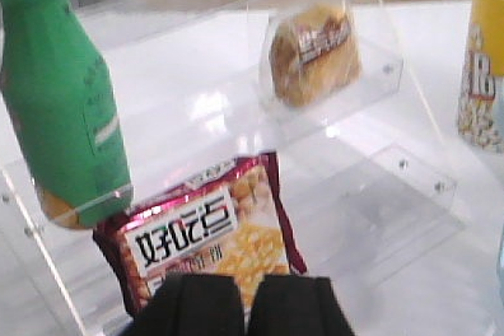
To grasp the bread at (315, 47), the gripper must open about 3 in.
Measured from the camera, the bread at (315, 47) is 19 in away.
